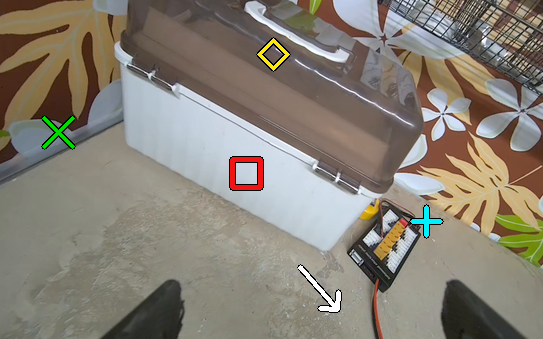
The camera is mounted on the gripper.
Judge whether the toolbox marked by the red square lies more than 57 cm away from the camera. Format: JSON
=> {"estimate": false}
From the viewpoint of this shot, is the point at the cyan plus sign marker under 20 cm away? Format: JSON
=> {"estimate": false}
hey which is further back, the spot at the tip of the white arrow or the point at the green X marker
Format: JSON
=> {"estimate": "point at the green X marker"}
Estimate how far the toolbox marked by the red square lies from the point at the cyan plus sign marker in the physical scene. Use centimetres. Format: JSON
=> {"estimate_cm": 37.7}
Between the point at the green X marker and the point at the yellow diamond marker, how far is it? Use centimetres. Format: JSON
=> {"estimate_cm": 34.5}
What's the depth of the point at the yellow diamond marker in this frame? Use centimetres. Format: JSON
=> {"estimate_cm": 24.6}
